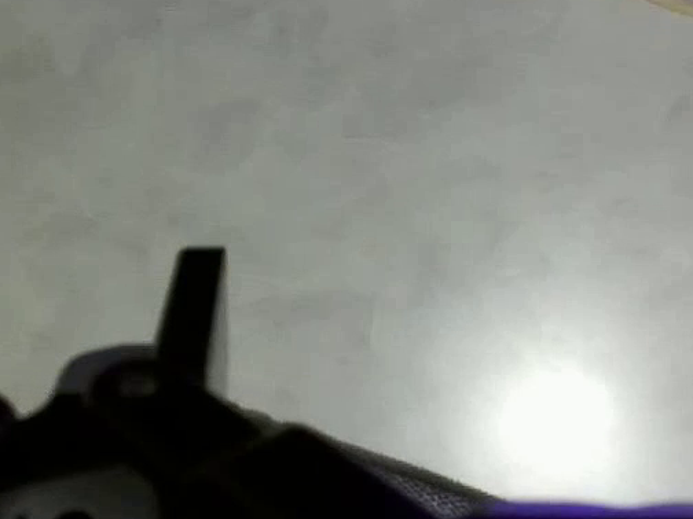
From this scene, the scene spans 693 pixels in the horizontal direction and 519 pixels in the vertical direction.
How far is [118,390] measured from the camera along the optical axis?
0.114 metres

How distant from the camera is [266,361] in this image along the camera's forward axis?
0.562m

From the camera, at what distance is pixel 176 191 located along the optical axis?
0.537 meters

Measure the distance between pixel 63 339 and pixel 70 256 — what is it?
0.051 metres

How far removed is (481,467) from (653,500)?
92mm

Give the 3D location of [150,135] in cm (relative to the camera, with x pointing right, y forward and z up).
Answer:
(-10.4, 52.9, 6.6)

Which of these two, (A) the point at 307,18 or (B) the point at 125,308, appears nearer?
(A) the point at 307,18

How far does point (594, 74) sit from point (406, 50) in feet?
0.304

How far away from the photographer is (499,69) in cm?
49.4

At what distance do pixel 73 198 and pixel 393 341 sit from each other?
0.190 m

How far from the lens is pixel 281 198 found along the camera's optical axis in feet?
1.740

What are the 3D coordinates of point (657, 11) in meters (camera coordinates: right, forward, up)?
(0.148, 0.475, 0.118)

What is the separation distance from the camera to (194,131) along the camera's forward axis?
525mm

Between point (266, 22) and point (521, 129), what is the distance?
0.458 ft

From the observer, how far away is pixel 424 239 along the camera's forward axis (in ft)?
1.731

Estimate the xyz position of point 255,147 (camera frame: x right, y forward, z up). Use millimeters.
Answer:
(-48, 524, 59)

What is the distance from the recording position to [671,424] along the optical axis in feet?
1.781

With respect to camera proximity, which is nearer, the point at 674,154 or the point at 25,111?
the point at 674,154

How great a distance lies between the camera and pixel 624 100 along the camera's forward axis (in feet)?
1.610

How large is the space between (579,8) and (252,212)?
0.644 ft

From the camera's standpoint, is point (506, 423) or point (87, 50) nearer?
point (87, 50)
